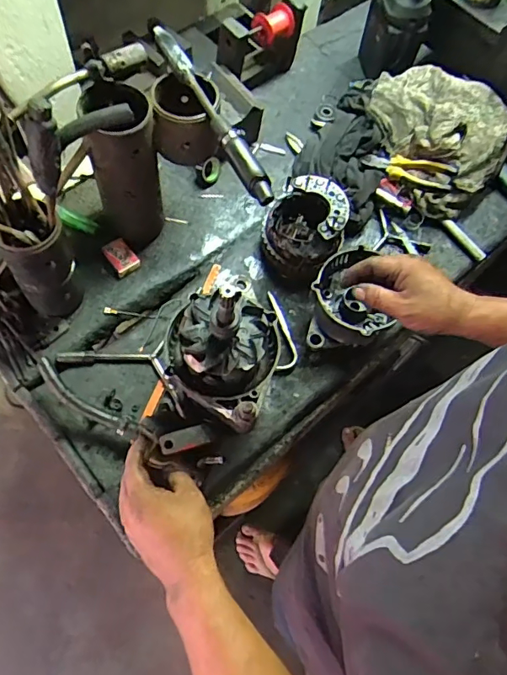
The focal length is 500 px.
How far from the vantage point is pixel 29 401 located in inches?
27.36

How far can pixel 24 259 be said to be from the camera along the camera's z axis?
0.604 metres

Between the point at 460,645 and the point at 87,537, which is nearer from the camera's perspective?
the point at 460,645

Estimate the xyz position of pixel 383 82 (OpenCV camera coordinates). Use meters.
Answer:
(0.225, -0.442, 0.864)

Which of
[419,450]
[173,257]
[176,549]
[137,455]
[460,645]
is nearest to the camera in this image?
[460,645]

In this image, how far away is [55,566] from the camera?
136.9cm

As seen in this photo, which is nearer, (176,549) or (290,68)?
(176,549)

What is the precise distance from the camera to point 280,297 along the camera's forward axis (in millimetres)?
812

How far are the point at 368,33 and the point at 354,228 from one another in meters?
0.379

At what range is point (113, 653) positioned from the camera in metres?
1.305

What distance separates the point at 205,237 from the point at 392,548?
62.6cm

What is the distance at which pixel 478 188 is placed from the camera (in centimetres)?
85.8

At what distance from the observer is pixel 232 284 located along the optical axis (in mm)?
636

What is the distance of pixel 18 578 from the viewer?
1.353 meters

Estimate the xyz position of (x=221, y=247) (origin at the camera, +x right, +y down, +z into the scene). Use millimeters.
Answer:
(-53, -150, 833)

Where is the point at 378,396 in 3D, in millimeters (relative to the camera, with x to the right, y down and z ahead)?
(392, 186, 1566)

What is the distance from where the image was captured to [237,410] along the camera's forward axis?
20.84 inches

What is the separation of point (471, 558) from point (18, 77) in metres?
0.929

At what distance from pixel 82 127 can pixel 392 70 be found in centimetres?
66.7

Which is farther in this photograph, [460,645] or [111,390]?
[111,390]

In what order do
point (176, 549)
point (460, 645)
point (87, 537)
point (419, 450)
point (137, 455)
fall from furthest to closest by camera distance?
1. point (87, 537)
2. point (137, 455)
3. point (176, 549)
4. point (419, 450)
5. point (460, 645)

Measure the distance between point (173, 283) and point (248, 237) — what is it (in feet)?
0.506

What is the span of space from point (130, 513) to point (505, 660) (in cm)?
39.9
